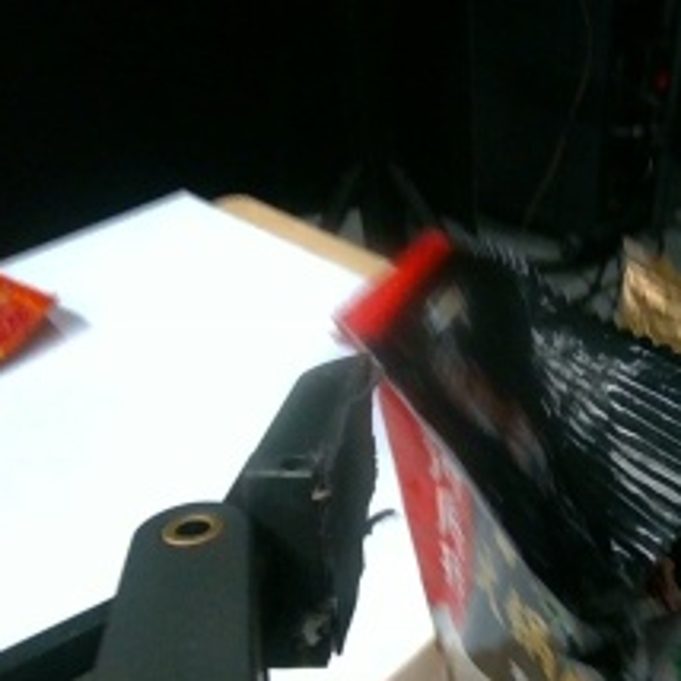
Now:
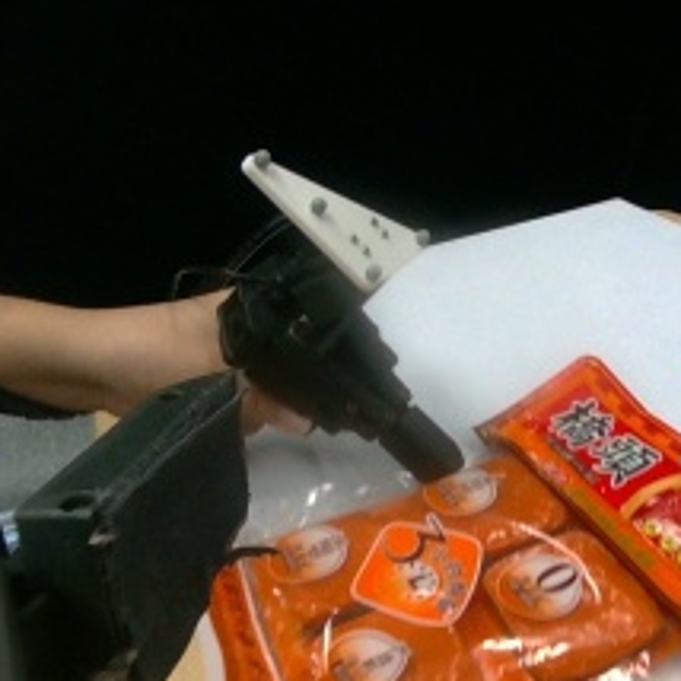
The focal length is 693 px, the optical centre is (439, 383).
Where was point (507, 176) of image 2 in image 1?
[144, 154]
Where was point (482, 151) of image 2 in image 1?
[105, 131]
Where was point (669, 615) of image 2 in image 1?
out of view
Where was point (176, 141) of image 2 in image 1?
out of view
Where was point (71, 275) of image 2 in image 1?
out of view
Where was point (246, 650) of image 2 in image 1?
out of view
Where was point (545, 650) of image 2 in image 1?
out of view
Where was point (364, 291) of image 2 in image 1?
out of view
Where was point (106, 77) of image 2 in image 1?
out of view
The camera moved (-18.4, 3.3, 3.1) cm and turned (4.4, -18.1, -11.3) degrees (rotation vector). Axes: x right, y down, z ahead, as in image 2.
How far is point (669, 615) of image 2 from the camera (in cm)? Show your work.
Same point in image 1: out of view, so can't triangulate
Estimated depth: about 28.2 cm
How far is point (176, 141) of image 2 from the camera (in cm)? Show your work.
Same point in image 1: out of view, so can't triangulate
Estimated depth: about 112.6 cm
